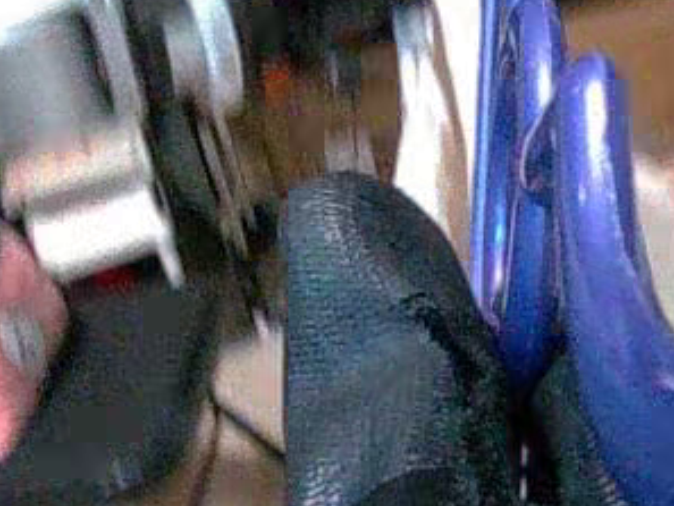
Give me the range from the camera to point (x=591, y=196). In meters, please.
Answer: It's 0.066 meters away.
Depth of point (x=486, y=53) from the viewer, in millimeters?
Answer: 122 millimeters.
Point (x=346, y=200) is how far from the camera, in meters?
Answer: About 0.083 meters from the camera.
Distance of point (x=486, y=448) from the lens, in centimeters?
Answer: It's roughly 6.3 centimeters from the lens.
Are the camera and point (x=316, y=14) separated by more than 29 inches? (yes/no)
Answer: No
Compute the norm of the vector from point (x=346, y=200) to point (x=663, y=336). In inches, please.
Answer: About 1.3 inches apart.
